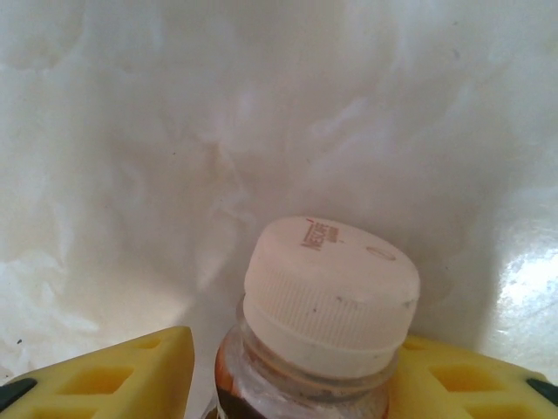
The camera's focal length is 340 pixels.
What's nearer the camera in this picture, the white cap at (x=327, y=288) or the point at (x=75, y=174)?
The white cap at (x=327, y=288) is closer.

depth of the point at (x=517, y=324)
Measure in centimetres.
It's about 7.6 centimetres away.

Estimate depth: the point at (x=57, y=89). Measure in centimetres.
The point at (x=57, y=89) sits about 9.1 centimetres away.

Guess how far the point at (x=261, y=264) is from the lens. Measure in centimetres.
That's 6.5 centimetres.

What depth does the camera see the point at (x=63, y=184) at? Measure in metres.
About 0.103 metres.

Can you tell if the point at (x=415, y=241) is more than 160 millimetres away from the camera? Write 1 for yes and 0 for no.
0

